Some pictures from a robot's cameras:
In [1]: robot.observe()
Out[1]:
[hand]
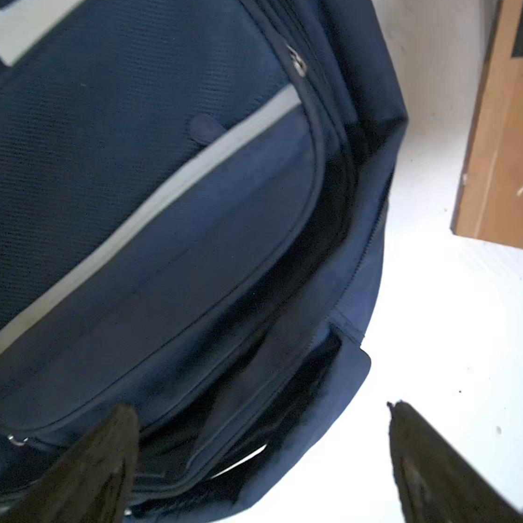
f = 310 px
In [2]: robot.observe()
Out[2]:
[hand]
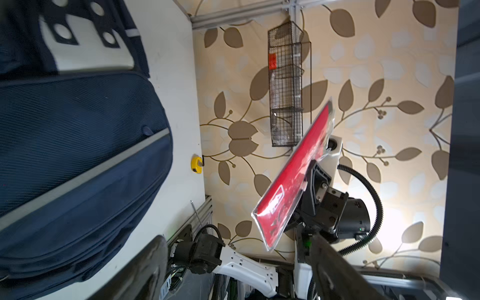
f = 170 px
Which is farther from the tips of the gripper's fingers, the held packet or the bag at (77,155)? bag
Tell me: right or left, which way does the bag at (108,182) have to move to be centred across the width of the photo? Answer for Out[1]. right
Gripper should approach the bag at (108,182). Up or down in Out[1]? up
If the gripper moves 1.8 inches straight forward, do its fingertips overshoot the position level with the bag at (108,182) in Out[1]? no
